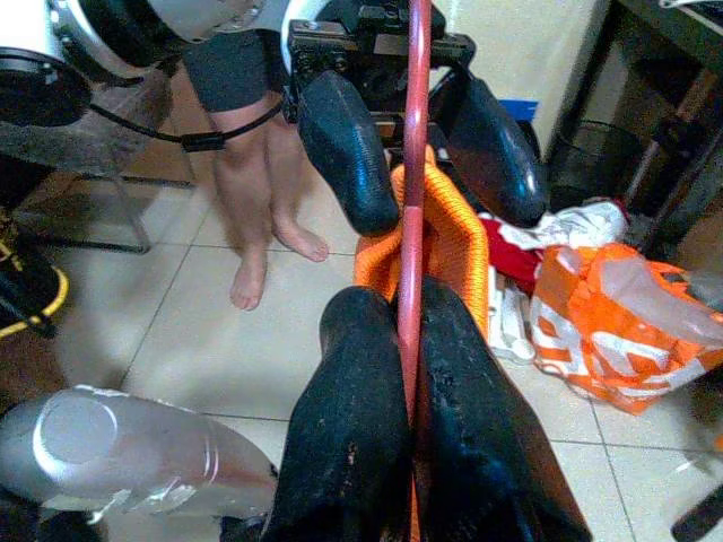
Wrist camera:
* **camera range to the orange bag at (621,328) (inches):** 33.4
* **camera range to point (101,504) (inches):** 13.8
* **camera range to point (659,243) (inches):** 39.8
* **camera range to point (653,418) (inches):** 38.4
